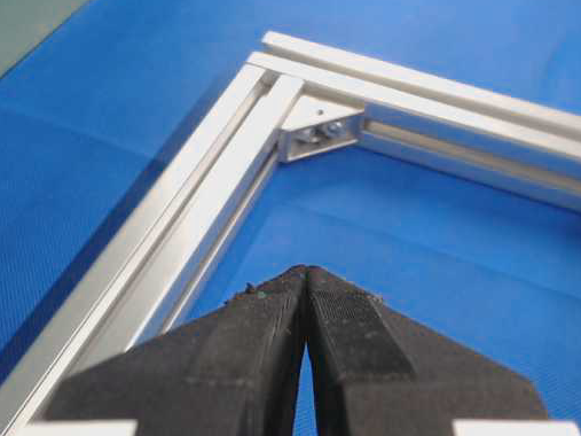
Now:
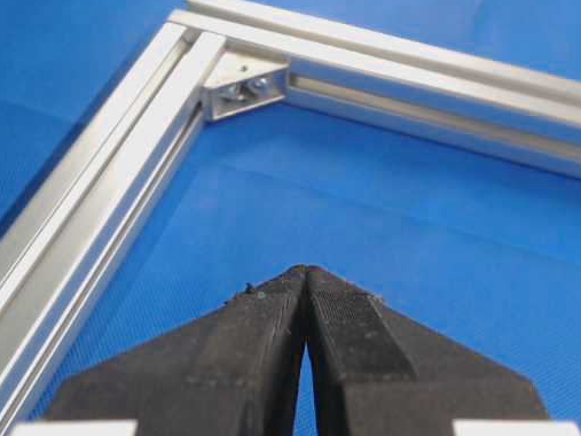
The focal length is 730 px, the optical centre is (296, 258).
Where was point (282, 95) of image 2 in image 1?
[355, 139]
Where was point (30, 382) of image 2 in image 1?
hidden
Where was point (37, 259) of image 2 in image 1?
[122, 292]
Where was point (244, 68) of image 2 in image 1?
[320, 111]
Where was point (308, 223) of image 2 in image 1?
[379, 266]
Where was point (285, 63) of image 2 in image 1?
[361, 108]
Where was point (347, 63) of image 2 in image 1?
[422, 111]
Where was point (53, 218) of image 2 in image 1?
[137, 252]
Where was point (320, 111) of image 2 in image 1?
[391, 156]
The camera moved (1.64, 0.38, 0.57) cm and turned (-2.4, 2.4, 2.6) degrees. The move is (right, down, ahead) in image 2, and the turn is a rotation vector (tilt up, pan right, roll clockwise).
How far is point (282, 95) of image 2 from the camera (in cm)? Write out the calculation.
Same point in image 1: (355, 139)
Lens distortion: small
Corrected for the turn = (355, 139) rotated by (2.4, -2.4, -2.6) degrees = (318, 106)
Parallax in x = 318 - 282 = 36 px
Pixels from centre = 318 - 296 = 22 px
Depth = (focal length * move right - pixels from centre * move ahead) / parallax = (730 * 1.64 - 22 * 0.57) / 36 = (1197.2 - 12.54) / 36 = 1184.66 / 36 = 32.9 cm
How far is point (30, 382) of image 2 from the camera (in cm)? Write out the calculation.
Same point in image 1: hidden, so can't triangulate
Estimated depth ≈ 22.9 cm
